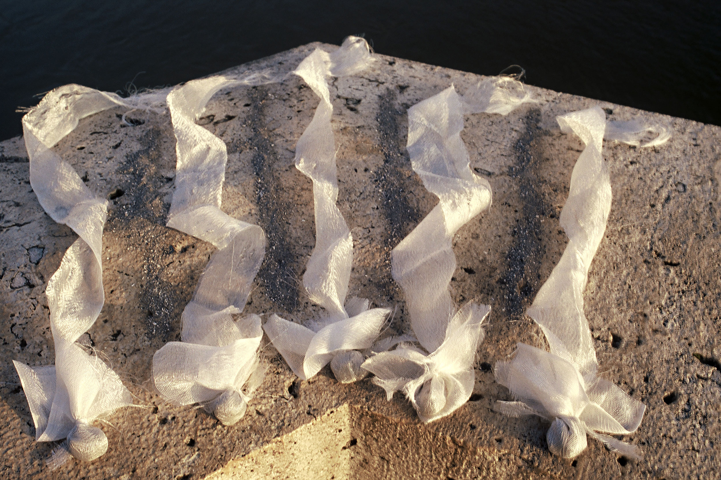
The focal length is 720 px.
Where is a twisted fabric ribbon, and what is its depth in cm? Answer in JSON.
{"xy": [71, 280], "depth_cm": 70.4}
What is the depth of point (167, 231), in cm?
75.8
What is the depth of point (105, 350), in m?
0.689
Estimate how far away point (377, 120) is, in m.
0.881
